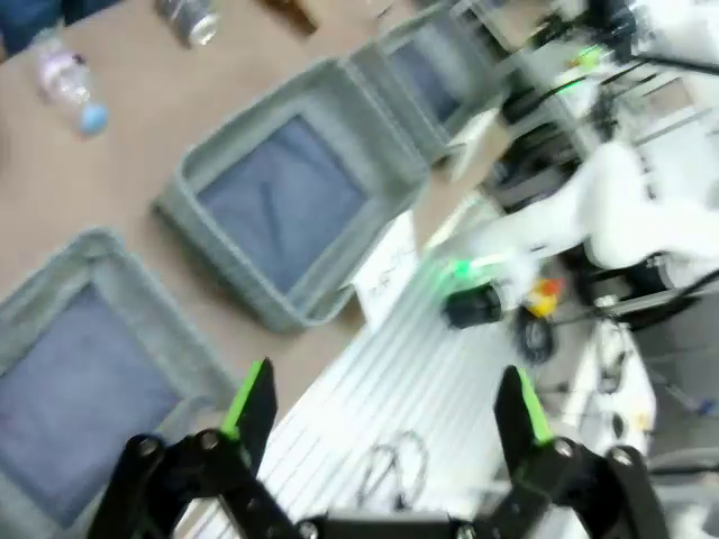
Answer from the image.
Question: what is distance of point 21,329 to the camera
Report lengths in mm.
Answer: 293 millimetres.

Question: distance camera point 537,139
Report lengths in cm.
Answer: 197.2 centimetres.

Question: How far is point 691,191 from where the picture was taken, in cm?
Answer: 136.3 centimetres.

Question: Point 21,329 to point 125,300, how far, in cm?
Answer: 11.7 centimetres.

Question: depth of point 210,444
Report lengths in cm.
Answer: 9.8 centimetres.

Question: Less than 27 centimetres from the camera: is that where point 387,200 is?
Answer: No.

